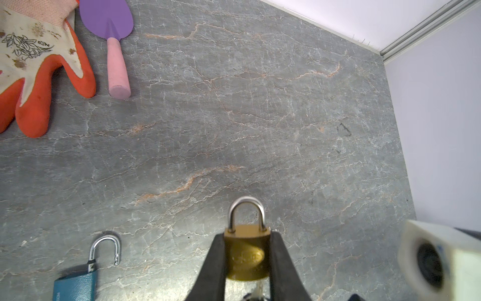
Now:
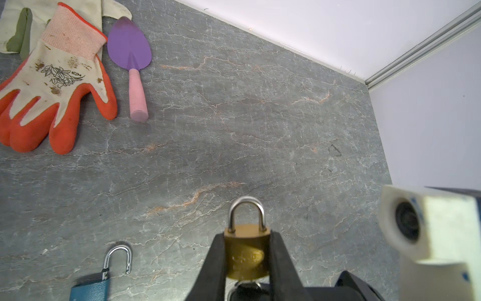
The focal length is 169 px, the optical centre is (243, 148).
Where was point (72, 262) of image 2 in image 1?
[55, 254]
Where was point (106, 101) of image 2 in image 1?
[81, 76]
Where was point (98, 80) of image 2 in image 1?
[70, 51]
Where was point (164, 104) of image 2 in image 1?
[150, 80]
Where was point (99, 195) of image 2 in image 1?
[81, 182]
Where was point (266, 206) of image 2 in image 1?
[267, 192]
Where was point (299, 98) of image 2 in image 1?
[305, 71]
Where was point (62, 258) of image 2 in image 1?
[44, 250]
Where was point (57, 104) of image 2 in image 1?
[22, 79]
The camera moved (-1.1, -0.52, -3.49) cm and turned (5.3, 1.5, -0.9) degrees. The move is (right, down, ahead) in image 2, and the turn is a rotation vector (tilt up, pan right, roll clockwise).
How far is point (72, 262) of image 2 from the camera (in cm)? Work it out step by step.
Match in image 1: (55, 254)
Lens distortion: small, but non-square pixels can throw off triangulation
Depth ≈ 22.2 cm
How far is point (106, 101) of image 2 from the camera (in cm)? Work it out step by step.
Match in image 1: (81, 76)
Lens distortion: small, but non-square pixels can throw off triangulation
Depth ≈ 27.5 cm
